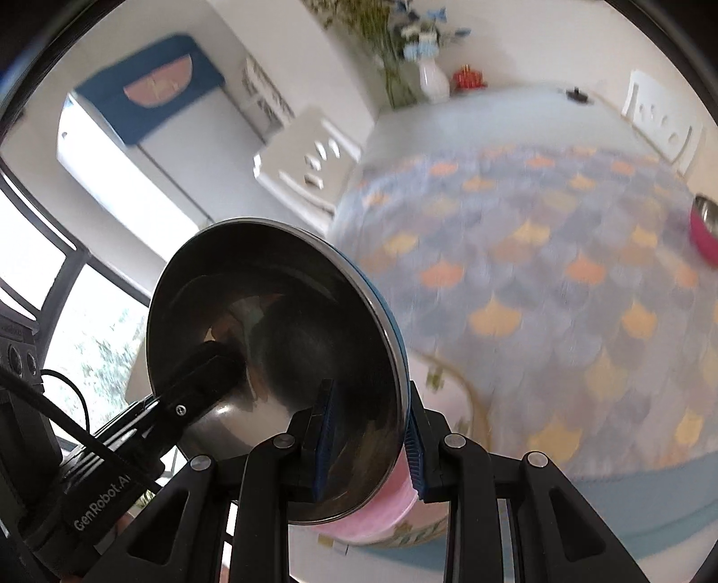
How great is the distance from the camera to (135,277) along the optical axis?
107.2cm

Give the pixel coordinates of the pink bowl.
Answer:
[703, 228]

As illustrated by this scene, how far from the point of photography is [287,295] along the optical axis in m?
0.127

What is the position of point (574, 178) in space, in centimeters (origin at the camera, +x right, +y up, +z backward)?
(36.2, 23.7, -32.0)

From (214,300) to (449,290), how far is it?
0.273 metres

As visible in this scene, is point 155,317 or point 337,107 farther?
point 337,107

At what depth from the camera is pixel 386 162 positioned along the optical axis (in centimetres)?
55.0

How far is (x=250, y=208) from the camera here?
1010mm

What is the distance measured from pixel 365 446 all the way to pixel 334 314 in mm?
61

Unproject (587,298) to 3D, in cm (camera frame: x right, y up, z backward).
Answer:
(26.0, 2.2, -23.9)

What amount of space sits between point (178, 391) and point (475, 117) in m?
0.789

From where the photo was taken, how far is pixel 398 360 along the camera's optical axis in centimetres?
8.7

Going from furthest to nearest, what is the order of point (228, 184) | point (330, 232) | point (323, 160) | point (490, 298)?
point (228, 184) → point (323, 160) → point (330, 232) → point (490, 298)

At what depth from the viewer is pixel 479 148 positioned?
452 millimetres

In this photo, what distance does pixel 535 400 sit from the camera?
22.4 cm

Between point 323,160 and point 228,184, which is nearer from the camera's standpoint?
point 323,160

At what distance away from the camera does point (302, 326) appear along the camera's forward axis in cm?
13.3

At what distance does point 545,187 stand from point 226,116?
113.4 cm
